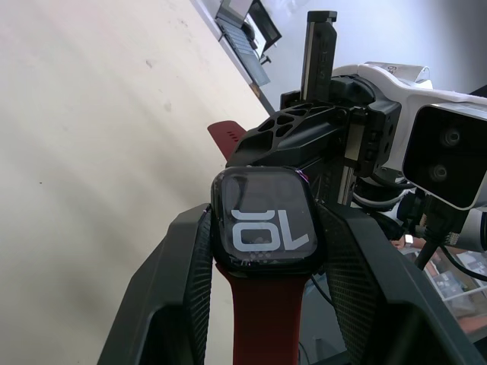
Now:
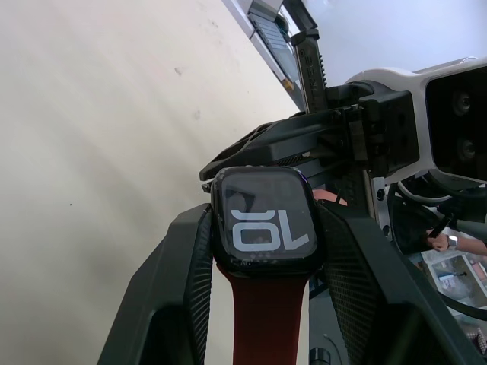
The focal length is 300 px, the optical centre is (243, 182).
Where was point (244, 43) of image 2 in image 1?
[213, 44]
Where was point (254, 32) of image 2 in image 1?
[222, 36]
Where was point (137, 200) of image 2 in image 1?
[109, 186]
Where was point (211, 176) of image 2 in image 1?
moved
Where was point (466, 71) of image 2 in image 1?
moved
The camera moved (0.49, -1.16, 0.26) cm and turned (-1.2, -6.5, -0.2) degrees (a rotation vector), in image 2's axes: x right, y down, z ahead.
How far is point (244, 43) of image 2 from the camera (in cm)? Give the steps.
Match in image 1: (213, 44)
Lens distortion: small
With the camera's turn undone = (213, 44) rotated by (1.2, 6.5, 0.2) degrees = (248, 37)
Disparity in y = 37 − 43 = -6 px, too small to triangulate
Depth ≈ 48.3 cm
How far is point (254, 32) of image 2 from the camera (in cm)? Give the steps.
Match in image 1: (222, 36)
Lens distortion: small
With the camera's turn undone = (222, 36) rotated by (1.2, 6.5, 0.2) degrees = (257, 28)
Disparity in y = 28 − 32 = -4 px, too small to triangulate
Depth ≈ 102.5 cm
